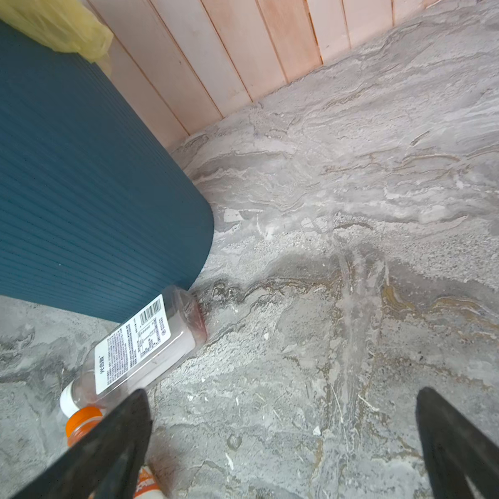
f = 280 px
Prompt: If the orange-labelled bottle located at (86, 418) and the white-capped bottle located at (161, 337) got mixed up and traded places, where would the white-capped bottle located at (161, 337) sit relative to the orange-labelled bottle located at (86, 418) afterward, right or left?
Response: left

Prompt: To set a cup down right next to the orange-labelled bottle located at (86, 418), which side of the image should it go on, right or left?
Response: left

